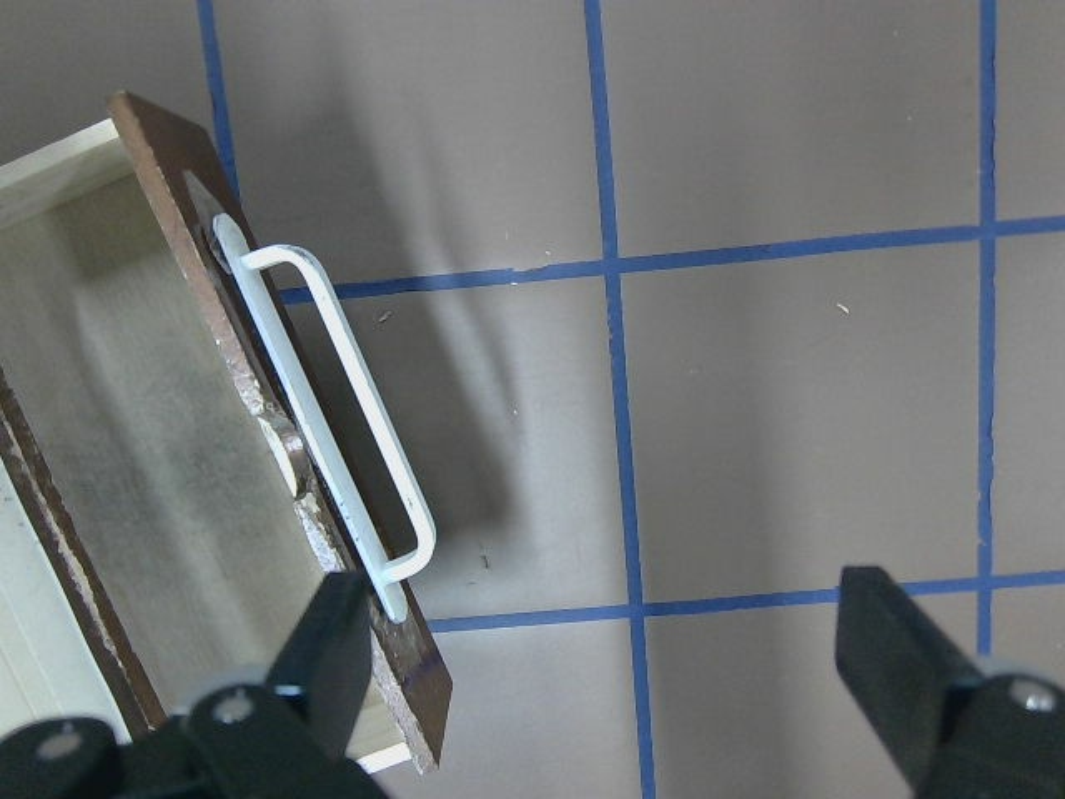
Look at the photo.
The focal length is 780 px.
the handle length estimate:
16.7 cm.
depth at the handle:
36.9 cm.
